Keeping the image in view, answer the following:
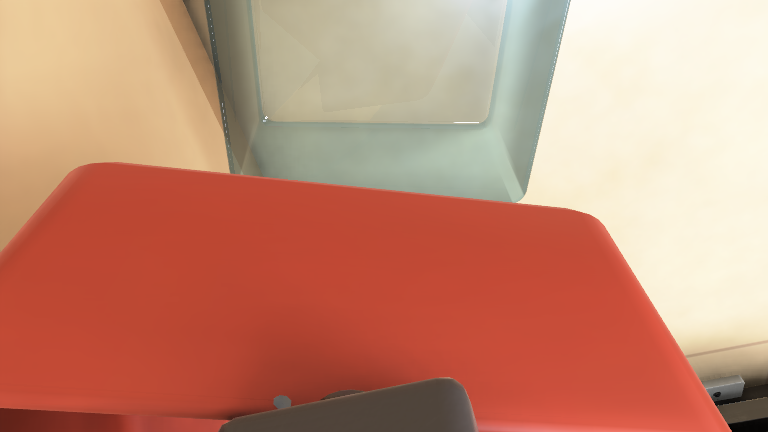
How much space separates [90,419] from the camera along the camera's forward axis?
0.440 feet

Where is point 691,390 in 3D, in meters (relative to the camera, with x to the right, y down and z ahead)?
(0.046, 0.026, 0.083)

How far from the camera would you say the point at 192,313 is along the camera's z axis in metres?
0.081

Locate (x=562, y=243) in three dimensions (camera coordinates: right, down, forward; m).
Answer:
(0.036, 0.005, 0.110)

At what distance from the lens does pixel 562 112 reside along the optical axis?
0.420 m

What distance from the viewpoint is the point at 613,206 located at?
47.6cm

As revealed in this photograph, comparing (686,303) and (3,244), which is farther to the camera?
(686,303)

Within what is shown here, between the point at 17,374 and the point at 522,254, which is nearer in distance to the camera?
the point at 17,374

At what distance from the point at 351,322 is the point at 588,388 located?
0.036m

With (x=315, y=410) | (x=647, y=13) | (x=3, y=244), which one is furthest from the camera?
(x=647, y=13)

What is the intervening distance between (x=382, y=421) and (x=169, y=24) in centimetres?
32.2

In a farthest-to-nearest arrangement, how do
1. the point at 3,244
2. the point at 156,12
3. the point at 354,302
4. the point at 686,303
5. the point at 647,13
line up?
the point at 686,303
the point at 647,13
the point at 156,12
the point at 3,244
the point at 354,302

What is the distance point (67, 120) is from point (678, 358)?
21.9cm

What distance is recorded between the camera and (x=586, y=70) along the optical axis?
400mm

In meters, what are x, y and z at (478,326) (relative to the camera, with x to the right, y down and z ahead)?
(0.015, 0.018, 0.087)

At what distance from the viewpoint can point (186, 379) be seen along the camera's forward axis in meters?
0.072

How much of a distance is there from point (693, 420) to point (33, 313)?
94mm

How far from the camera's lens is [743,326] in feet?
1.895

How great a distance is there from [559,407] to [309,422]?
35 millimetres

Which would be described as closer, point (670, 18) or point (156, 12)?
point (156, 12)

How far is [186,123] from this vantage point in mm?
317

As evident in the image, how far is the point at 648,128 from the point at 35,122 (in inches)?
16.07

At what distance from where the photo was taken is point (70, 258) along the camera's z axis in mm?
87
